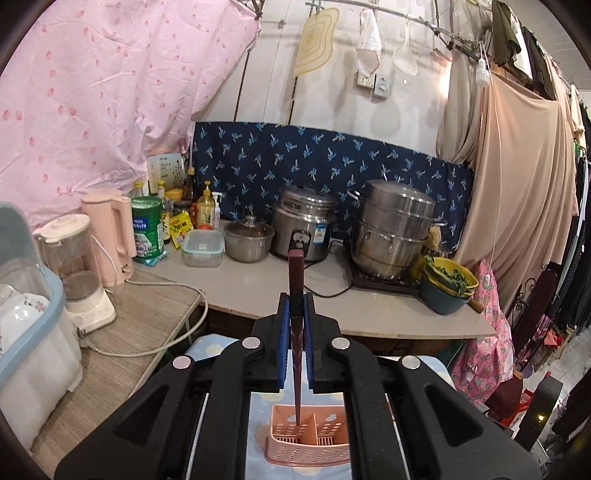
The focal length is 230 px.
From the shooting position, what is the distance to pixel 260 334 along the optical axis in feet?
0.286

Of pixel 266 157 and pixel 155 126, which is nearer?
pixel 155 126

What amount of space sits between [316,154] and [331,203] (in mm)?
289

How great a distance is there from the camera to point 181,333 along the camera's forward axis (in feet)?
1.471

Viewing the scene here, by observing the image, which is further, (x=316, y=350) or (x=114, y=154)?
(x=114, y=154)

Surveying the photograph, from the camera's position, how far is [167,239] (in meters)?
0.807

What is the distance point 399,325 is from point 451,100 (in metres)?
1.152

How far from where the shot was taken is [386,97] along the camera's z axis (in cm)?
93.5

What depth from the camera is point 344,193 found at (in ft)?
3.379

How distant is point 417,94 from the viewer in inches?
35.88

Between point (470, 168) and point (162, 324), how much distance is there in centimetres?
142.6

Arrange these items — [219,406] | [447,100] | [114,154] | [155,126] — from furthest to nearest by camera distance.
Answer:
[447,100] → [155,126] → [114,154] → [219,406]

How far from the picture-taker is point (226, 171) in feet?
3.468

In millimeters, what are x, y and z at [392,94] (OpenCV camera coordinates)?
(497, -753, 930)

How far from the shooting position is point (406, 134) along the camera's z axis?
39.47 inches

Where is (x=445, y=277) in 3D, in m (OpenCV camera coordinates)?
(0.501, 0.129, 0.637)

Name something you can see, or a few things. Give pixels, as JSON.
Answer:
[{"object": "blender", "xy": [79, 273]}]

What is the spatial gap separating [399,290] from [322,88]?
99.2 cm
